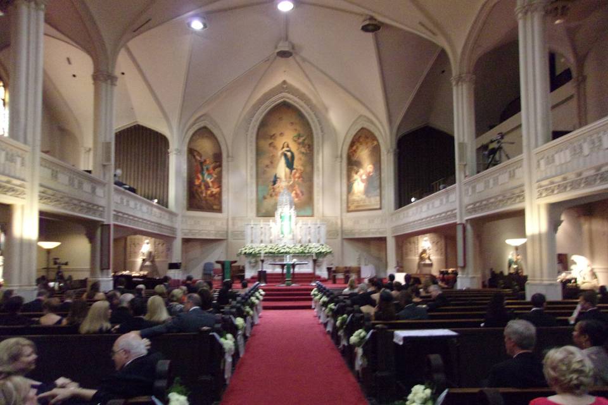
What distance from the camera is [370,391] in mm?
6625

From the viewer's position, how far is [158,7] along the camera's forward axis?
54.7ft

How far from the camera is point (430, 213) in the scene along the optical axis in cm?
1967

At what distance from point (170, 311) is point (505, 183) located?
942cm

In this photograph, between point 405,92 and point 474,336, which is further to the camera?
point 405,92

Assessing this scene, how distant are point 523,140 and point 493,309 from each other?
730cm

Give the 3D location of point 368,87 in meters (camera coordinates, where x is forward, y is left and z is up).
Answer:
(23.86, -2.90, 5.19)

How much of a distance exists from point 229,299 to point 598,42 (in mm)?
12985

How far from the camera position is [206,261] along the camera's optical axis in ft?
89.9

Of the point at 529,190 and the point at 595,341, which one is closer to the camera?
the point at 595,341

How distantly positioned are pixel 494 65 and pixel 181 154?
46.9ft

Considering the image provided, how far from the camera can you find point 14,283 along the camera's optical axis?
1084 centimetres

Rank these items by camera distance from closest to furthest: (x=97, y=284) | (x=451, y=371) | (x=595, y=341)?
(x=595, y=341) → (x=451, y=371) → (x=97, y=284)

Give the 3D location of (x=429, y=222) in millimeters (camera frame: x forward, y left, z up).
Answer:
(19750, -4696, -745)

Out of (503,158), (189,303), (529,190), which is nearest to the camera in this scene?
(189,303)

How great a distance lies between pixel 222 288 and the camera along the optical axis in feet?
37.3

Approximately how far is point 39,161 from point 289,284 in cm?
1072

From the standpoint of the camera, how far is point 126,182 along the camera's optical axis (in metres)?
24.8

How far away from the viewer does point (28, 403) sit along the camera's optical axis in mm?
2807

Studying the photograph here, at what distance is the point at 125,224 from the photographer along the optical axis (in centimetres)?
1777

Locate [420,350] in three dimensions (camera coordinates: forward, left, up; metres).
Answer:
(6.14, -1.35, -1.73)

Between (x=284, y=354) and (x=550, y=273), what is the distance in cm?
630

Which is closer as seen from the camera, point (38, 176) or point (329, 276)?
point (38, 176)
